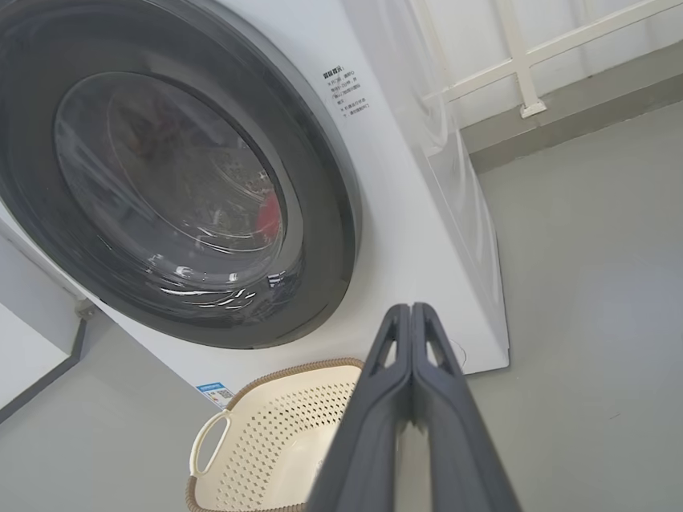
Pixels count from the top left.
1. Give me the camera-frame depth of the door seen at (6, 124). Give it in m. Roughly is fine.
approximately 0.46 m
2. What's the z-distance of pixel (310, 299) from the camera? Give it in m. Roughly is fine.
approximately 0.49 m
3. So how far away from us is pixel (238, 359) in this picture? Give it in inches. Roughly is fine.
approximately 27 in
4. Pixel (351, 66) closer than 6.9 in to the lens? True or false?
false
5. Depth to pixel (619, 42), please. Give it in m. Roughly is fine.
approximately 0.97 m
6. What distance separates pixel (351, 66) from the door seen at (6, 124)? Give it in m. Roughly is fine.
approximately 0.39 m
